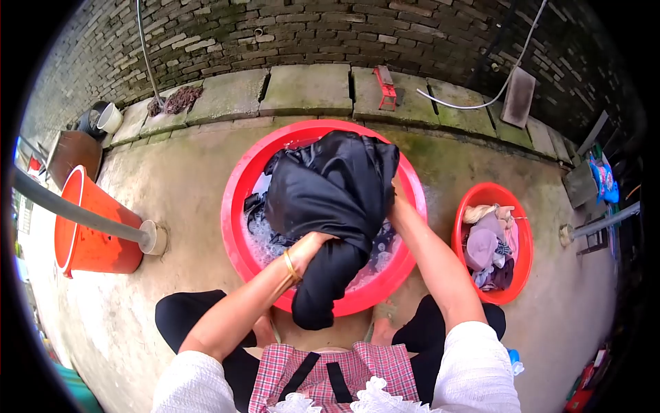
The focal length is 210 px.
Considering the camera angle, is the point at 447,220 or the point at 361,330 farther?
the point at 447,220

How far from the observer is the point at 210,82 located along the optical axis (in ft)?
3.531

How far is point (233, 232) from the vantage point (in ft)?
2.107

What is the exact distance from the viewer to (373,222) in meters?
0.326

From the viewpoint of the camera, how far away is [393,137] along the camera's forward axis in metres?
1.052

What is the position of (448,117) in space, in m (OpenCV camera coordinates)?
(0.692, -0.532, 1.087)

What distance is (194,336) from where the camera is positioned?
0.713 ft

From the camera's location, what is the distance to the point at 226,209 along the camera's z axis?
2.160 ft

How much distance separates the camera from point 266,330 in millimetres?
595

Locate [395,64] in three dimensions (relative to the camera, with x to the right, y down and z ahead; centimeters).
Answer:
(39.5, -92.9, 113.8)

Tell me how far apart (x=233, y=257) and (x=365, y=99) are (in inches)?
38.43

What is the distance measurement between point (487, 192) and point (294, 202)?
0.892m

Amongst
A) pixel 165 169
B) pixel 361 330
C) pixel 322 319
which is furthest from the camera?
pixel 165 169

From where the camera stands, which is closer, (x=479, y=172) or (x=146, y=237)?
(x=146, y=237)

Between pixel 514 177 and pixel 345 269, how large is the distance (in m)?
1.448

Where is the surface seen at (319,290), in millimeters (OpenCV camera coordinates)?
(-23, 127, 296)

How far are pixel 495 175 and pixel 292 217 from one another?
1.279 metres

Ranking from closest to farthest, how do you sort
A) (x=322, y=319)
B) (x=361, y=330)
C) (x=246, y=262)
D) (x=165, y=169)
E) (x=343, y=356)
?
(x=322, y=319), (x=343, y=356), (x=246, y=262), (x=361, y=330), (x=165, y=169)

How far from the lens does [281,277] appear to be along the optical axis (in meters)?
0.308

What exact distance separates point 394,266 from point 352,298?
7.01 inches

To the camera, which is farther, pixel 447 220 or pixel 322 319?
pixel 447 220

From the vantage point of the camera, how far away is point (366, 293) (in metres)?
0.648

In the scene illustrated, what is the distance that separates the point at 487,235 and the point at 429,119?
0.722m
